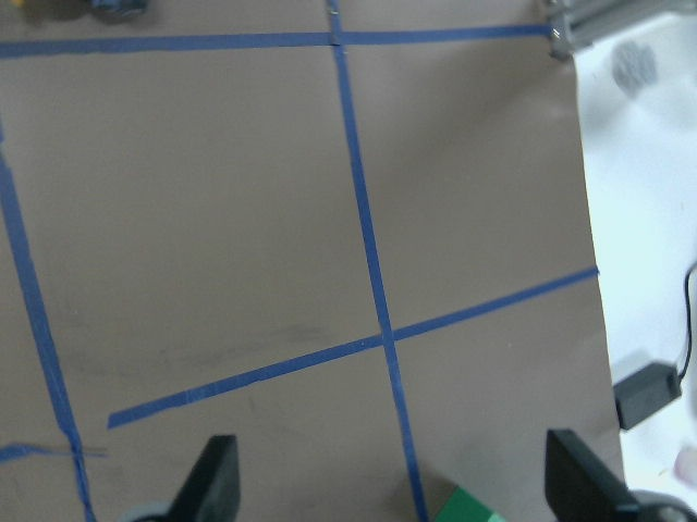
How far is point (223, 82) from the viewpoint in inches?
14.15

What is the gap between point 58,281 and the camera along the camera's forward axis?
12.80 inches

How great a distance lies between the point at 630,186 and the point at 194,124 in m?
0.46

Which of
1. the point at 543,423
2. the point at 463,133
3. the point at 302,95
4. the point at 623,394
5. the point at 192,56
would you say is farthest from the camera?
the point at 623,394

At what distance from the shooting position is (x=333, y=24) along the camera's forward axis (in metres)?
0.39

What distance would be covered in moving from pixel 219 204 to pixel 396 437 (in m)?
0.24

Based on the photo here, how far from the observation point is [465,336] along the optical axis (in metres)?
0.45

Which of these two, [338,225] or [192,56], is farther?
[338,225]

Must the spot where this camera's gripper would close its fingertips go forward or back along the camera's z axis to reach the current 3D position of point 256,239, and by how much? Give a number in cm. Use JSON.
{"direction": "forward", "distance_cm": 21.2}

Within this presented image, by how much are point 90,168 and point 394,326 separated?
253 mm

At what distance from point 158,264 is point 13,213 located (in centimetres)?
9.1

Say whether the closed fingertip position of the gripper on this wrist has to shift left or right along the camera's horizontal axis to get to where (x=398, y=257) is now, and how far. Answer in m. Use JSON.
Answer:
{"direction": "right", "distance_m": 0.028}

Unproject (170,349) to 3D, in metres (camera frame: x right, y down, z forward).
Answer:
(-0.125, 0.061, 0.353)

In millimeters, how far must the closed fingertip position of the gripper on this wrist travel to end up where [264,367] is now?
232

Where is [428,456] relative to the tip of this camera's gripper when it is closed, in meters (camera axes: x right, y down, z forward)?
(0.056, 0.110, 0.276)

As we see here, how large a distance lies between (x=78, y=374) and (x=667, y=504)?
334mm

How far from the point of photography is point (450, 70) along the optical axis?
429 mm

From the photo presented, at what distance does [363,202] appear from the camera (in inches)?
15.90

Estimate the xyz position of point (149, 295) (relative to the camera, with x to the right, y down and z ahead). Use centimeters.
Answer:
(-13.7, 2.2, 34.6)

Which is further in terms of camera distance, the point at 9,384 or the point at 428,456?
the point at 428,456

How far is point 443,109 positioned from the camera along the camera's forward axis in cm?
42.8

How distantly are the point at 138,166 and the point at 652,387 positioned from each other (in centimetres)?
57.3

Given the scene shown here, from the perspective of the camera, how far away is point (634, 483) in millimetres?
583

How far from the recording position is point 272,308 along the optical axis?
14.94 inches

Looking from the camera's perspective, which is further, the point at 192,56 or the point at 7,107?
the point at 192,56

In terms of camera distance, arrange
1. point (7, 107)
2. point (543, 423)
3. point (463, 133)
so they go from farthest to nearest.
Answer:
1. point (543, 423)
2. point (463, 133)
3. point (7, 107)

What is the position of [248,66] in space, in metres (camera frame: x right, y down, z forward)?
(-0.073, -0.142, 0.366)
